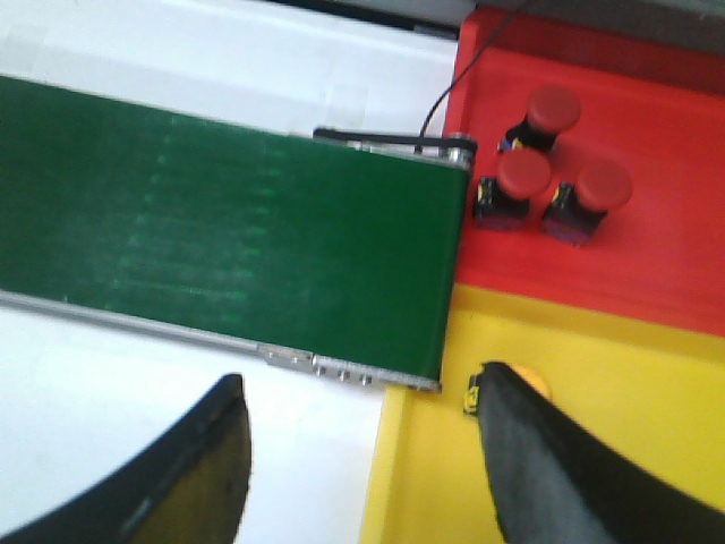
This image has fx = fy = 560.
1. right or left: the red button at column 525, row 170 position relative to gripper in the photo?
Right
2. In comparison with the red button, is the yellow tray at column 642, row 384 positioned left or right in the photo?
Right
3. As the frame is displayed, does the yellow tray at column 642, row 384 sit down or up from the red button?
Down
